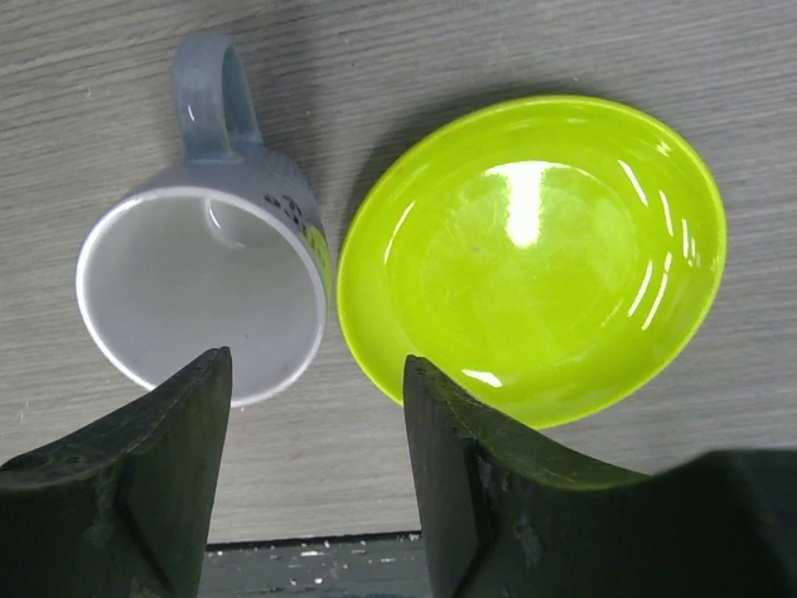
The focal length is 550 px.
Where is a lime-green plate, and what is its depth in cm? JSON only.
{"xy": [535, 255], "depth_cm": 22.7}
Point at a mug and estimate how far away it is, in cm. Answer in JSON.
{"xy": [212, 230], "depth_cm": 21.2}
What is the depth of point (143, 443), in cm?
8.4
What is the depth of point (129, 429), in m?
0.090
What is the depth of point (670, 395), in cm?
26.6
